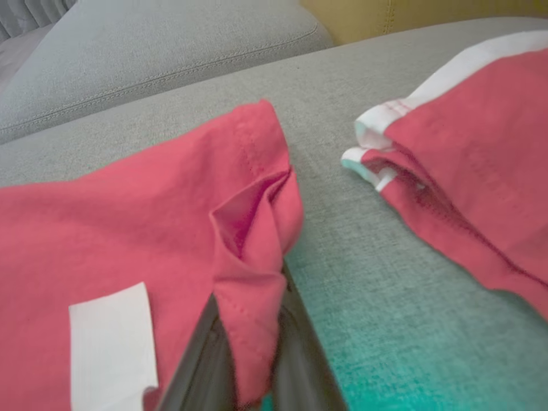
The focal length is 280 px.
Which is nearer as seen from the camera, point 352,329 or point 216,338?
point 216,338

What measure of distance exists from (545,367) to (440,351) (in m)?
0.028

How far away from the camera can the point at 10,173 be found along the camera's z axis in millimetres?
178

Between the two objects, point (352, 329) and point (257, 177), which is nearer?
point (352, 329)

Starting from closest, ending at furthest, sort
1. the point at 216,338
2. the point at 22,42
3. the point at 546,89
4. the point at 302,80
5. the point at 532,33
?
the point at 216,338
the point at 546,89
the point at 532,33
the point at 302,80
the point at 22,42

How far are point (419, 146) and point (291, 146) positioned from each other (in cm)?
6.5

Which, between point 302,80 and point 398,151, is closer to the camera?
point 398,151

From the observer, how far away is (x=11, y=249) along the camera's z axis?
104 mm

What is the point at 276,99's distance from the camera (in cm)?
19.5

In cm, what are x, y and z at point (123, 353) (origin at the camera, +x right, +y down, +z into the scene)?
(-4.5, 4.4, 7.7)

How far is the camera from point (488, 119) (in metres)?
0.106

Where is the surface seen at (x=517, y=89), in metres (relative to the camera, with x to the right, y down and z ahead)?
(0.089, -0.043, 0.110)

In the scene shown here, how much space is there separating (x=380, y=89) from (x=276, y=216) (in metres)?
0.139

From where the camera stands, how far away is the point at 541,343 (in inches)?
3.20

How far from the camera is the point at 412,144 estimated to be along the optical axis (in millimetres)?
106

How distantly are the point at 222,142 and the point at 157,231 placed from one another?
43mm

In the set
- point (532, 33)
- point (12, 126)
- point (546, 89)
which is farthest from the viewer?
point (12, 126)

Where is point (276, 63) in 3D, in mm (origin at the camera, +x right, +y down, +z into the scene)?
(2, -124, 257)

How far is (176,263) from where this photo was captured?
0.319 ft

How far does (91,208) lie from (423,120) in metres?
0.133

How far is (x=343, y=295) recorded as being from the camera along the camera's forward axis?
95 millimetres

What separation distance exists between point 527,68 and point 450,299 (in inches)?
3.80

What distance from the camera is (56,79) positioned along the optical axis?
1.254ft
